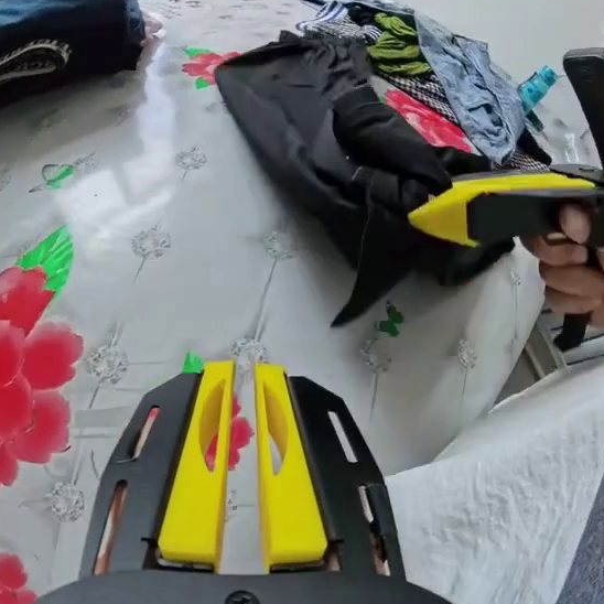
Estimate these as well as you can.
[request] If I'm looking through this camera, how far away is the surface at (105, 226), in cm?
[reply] The surface at (105, 226) sits about 25.4 cm away.
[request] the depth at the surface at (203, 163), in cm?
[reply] Close to 31.6 cm.
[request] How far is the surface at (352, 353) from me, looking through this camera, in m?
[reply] Somewhere near 0.274 m.
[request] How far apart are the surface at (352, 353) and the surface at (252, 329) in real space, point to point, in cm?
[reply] The distance is about 9.0 cm.
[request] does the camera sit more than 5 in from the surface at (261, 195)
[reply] yes
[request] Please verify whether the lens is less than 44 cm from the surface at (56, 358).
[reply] yes
